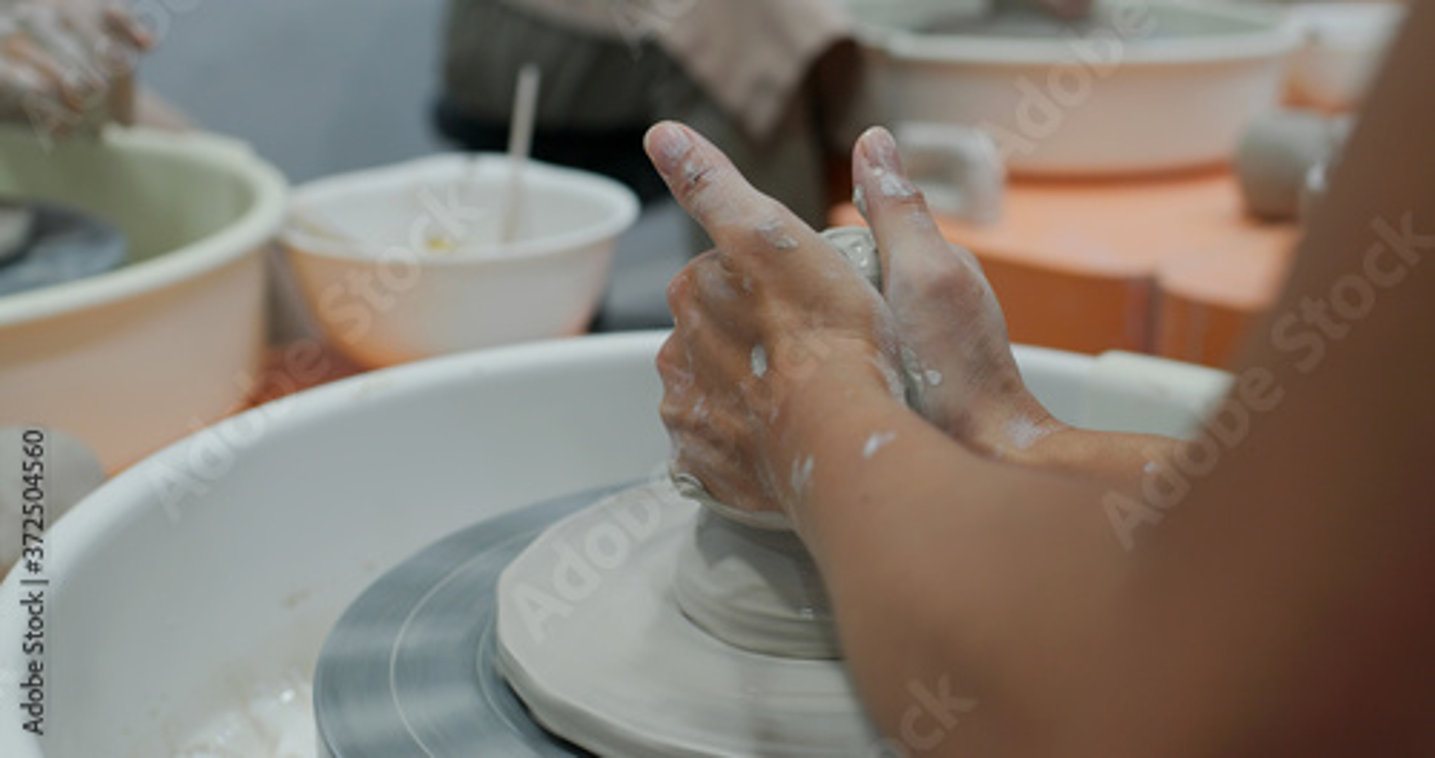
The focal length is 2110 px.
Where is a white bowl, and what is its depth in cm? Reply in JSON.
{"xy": [449, 282], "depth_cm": 117.2}
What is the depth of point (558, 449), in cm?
102.0
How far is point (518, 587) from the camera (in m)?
0.803
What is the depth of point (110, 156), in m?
1.368
